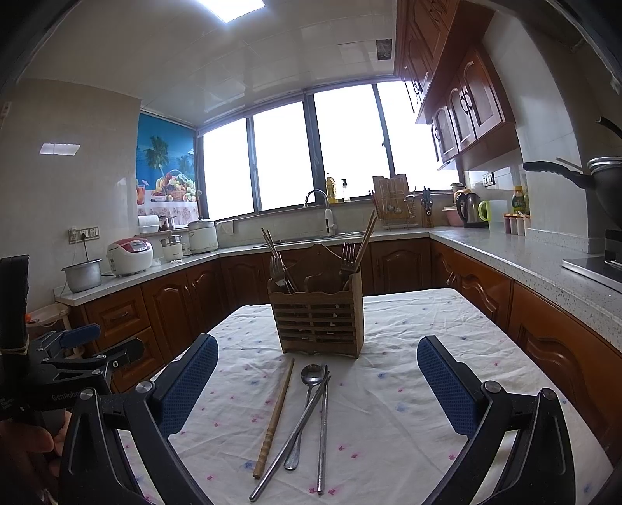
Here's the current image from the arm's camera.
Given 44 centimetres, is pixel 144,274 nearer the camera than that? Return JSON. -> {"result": false}
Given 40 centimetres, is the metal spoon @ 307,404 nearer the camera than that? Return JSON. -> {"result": true}
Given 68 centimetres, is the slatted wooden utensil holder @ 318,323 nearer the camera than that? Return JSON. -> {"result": true}
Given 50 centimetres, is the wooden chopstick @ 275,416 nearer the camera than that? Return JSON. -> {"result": true}
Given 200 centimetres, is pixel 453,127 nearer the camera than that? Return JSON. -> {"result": true}
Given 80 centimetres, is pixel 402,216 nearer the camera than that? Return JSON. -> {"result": false}
